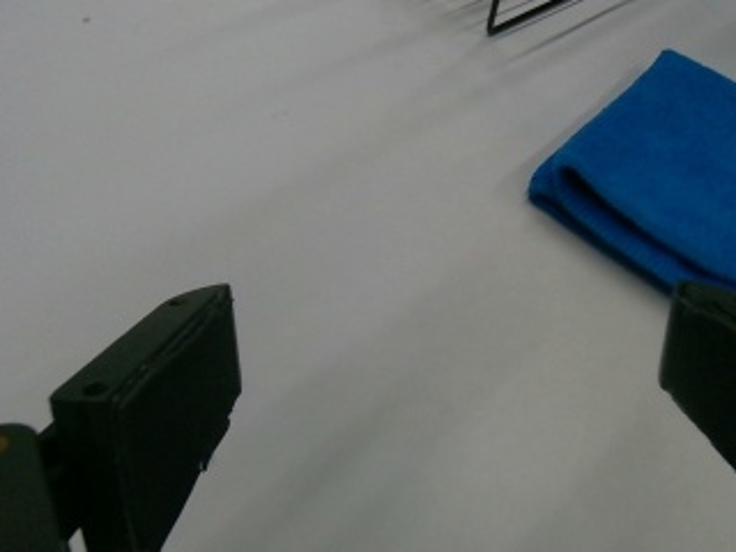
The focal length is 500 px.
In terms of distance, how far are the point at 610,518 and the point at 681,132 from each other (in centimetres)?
19.0

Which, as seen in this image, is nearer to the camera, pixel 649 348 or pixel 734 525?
pixel 734 525

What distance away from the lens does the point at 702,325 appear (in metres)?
0.078

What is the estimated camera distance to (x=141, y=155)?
224 mm

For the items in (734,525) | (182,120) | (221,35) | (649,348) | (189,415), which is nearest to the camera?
(189,415)

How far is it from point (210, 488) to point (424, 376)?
0.075 m

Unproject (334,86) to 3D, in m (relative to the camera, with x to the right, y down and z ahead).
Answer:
(-0.017, -0.099, 0.259)

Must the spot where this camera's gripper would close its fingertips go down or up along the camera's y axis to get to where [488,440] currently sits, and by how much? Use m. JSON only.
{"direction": "down", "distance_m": 0.047}

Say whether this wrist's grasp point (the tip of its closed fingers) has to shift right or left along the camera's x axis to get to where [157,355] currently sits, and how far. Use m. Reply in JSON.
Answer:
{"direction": "left", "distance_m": 0.047}

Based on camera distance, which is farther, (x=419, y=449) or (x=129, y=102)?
(x=129, y=102)

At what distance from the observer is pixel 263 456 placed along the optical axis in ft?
0.507

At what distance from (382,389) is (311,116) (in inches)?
5.64

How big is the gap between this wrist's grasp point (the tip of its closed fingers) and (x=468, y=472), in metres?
0.071

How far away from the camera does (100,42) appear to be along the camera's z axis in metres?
0.268

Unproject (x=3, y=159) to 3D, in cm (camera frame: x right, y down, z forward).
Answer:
(-15.3, -4.9, 21.8)

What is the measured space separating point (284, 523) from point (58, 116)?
207 mm

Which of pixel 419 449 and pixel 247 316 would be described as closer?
pixel 419 449

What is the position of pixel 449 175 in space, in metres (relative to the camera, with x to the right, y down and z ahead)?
(0.038, -0.046, 0.228)

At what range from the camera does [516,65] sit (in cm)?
28.1

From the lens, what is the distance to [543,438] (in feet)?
0.529

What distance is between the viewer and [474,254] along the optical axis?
0.665 ft

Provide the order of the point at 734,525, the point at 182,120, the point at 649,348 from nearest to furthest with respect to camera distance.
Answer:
the point at 734,525 → the point at 649,348 → the point at 182,120

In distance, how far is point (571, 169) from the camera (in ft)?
0.690

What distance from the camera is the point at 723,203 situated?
21.3cm

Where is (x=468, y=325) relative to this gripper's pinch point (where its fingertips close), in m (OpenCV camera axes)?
(0.020, 0.012, 0.072)

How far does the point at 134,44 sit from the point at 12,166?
0.097m

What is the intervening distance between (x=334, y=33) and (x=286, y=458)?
23.7 cm
